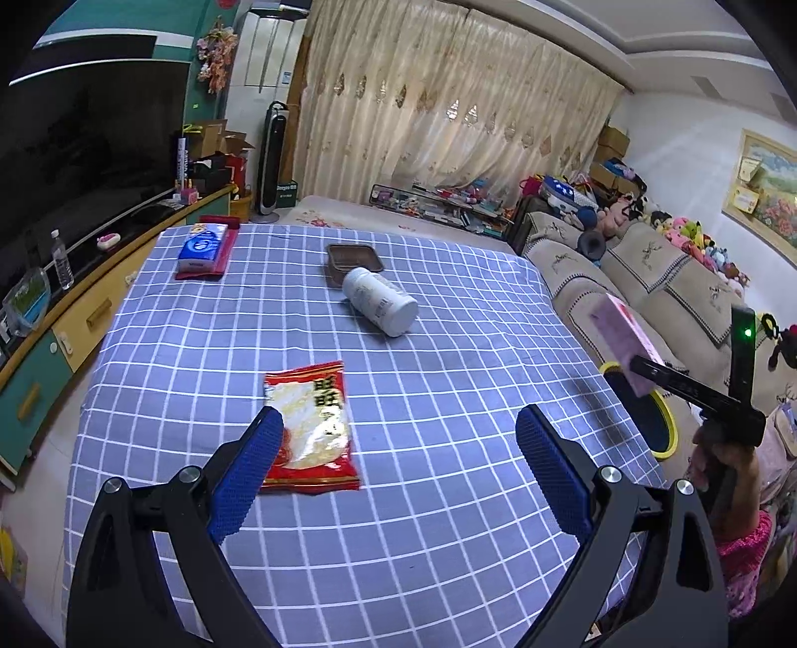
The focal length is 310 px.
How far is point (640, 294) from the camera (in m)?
1.51
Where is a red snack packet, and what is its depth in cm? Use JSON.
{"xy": [314, 460], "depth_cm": 18.6}
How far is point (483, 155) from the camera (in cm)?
242.5
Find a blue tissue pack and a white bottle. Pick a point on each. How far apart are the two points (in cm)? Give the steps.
Blue tissue pack: pixel (200, 250), depth ~ 31.2 cm
White bottle: pixel (383, 302), depth ~ 30.5 cm
Offset in the image plane ~ 23.7 cm
Depth offset = 31.2 - 30.5 = 0.7 cm
Straight-line distance = sqrt(offset in the image plane**2 + depth offset**2) = sqrt(23.7**2 + 0.7**2) = 23.7 cm
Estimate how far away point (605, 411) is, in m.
0.31
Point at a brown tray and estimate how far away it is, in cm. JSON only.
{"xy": [344, 257], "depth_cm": 38.3}
